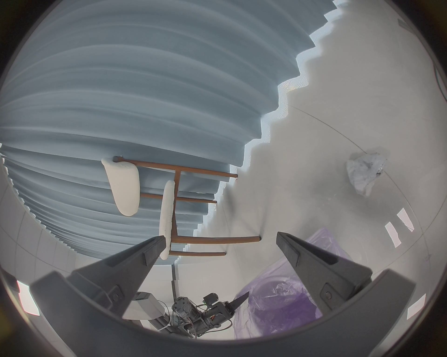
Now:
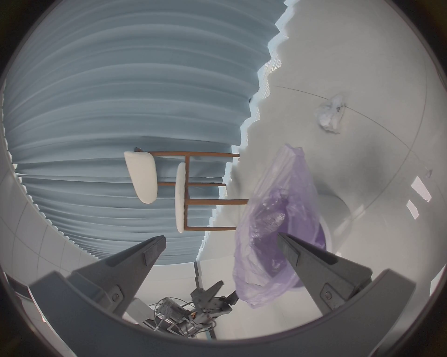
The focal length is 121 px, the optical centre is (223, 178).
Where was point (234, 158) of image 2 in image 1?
[231, 178]
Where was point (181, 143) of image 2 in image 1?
[171, 154]
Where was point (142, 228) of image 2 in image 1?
[120, 232]
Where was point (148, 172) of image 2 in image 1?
[130, 183]
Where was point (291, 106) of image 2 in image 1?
[315, 142]
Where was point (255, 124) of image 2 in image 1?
[263, 146]
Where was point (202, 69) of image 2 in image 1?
[215, 69]
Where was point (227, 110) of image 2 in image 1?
[234, 126]
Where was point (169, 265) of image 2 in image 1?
hidden
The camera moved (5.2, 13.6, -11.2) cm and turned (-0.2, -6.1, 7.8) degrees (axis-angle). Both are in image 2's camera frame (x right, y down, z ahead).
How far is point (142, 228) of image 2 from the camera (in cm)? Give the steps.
In image 1: (120, 232)
Lens distortion: too large to triangulate
Estimated depth ≈ 127.9 cm
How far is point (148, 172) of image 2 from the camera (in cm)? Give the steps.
In image 1: (130, 183)
Lens distortion: too large to triangulate
Estimated depth ≈ 75.4 cm
